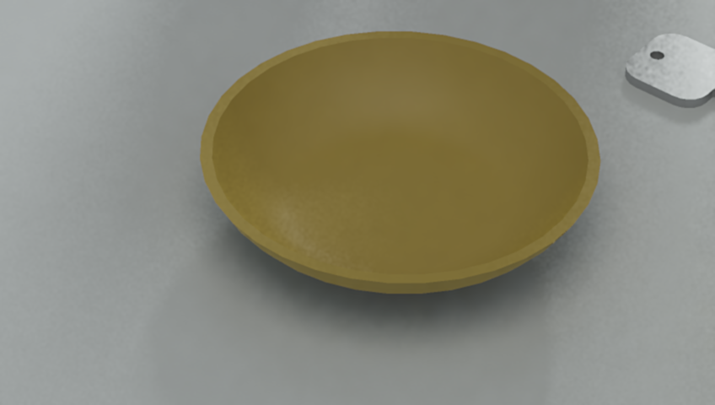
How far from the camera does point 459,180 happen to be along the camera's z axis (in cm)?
59.3

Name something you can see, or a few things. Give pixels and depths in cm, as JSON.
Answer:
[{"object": "bowl", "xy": [400, 160], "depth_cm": 59.8}]

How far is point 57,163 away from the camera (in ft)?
1.974

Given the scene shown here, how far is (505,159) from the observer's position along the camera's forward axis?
59.7 cm

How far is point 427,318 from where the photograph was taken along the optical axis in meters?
0.560

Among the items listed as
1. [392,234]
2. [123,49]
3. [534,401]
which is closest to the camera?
[534,401]

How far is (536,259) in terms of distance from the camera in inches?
22.70

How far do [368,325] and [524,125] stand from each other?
0.075 m

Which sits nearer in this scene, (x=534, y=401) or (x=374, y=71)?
(x=534, y=401)

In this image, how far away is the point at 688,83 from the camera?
627 mm

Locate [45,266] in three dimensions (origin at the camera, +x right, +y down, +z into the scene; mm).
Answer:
(-76, 15, 572)

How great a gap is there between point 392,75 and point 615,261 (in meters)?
0.080

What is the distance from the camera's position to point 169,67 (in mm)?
634

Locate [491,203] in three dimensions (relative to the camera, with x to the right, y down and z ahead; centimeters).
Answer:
(3.4, 0.0, 58.6)

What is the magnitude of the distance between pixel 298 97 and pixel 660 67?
101 millimetres

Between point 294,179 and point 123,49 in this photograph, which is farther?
point 123,49

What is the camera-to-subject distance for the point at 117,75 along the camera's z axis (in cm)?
63.1

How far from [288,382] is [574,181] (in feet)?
0.292
